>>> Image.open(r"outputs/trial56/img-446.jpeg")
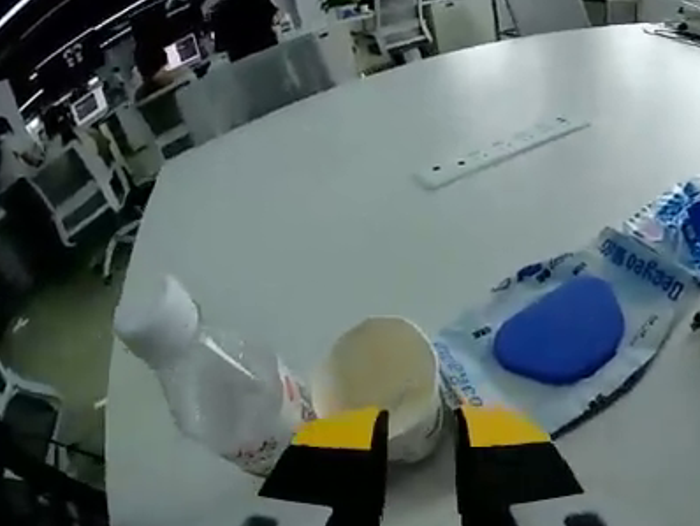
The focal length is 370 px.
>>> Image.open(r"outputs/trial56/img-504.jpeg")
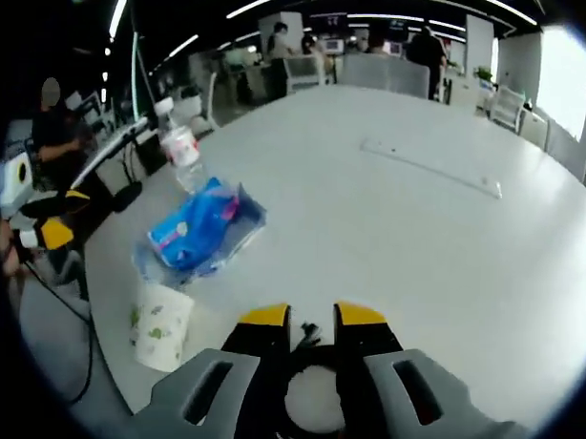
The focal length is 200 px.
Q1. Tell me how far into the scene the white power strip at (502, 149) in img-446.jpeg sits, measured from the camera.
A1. Roughly 44.7 centimetres from the viewpoint.

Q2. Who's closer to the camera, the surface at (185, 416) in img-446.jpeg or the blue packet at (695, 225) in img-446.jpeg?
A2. The surface at (185, 416) in img-446.jpeg is in front.

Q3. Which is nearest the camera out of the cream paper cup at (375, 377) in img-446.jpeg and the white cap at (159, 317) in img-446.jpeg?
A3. Should be the white cap.

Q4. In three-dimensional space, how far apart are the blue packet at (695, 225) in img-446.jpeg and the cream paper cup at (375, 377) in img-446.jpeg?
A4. My estimate is 32.9 centimetres.

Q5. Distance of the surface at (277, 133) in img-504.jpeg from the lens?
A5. Close to 46.0 centimetres.

